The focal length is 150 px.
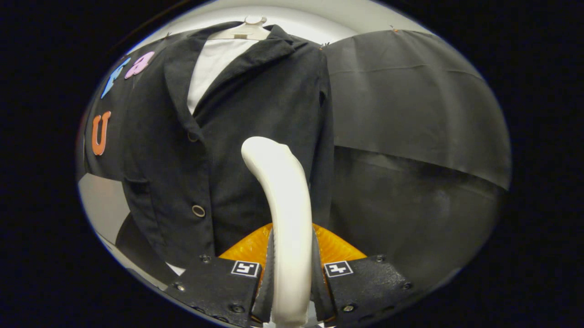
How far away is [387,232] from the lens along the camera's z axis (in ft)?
1.170

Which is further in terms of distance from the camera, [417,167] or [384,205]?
[384,205]

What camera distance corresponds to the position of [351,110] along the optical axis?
18.90 inches

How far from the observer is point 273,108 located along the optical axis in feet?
0.661

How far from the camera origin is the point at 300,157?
0.238 m

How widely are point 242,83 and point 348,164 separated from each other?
0.452 metres

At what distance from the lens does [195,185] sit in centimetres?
17.6

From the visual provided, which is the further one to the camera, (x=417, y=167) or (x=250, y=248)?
(x=417, y=167)

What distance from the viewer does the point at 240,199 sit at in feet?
0.672

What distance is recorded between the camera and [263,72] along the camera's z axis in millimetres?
176

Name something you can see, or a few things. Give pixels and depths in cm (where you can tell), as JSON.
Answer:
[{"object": "hanging black buttoned jacket", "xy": [255, 109], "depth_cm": 19.1}, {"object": "curved white plastic steamer", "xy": [284, 214]}, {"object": "white steamer handle", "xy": [283, 195]}]

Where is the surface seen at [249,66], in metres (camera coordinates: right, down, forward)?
(-0.068, -0.167, 0.157)

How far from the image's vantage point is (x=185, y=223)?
7.01 inches

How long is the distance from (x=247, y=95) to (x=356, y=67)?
53.2 cm

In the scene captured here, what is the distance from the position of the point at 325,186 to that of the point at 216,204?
0.203 metres

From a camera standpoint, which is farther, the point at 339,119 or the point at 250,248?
the point at 339,119

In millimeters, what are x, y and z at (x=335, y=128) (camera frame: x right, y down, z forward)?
(154, -169, 546)

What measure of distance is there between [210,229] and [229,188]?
9.7cm
